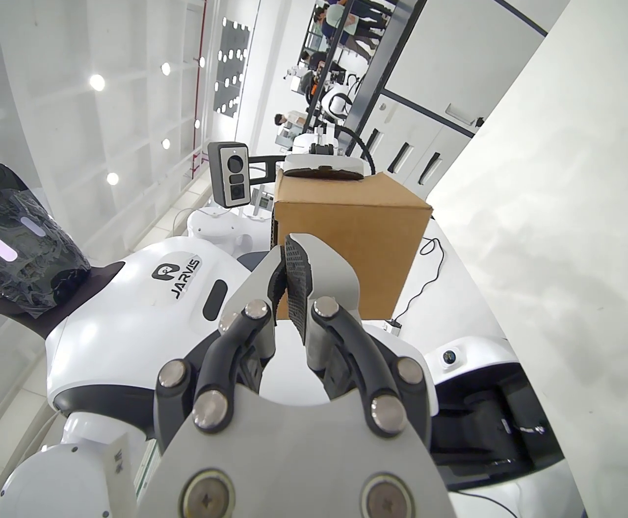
farthest of the surface at (178,253) and the surface at (94,241): The surface at (94,241).
depth to the surface at (231,274): 39.0 cm.
spatial distance the surface at (231,274) to the surface at (188,76): 698.7 cm.
nearer the camera, the surface at (81,104) or the surface at (188,76): The surface at (81,104).
closest to lens, the surface at (479,459) or the surface at (339,335): The surface at (339,335).
